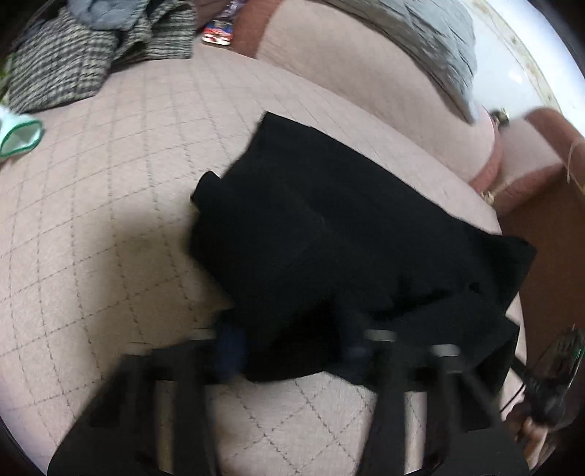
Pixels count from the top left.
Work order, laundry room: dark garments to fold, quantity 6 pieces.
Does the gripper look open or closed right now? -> It looks open.
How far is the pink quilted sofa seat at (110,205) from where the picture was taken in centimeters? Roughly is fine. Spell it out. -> thirteen centimetres
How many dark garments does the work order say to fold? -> 6 pieces
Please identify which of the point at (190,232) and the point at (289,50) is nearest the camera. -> the point at (190,232)
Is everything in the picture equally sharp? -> No, the dark gripper parts at the bottom are blurry, while the stitched fabric behind them is clearer.
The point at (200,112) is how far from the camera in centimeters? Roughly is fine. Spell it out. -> twenty-one centimetres
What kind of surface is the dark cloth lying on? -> It is lying on a pale, pinkish upholstered surface with a stitched, quilted pattern.
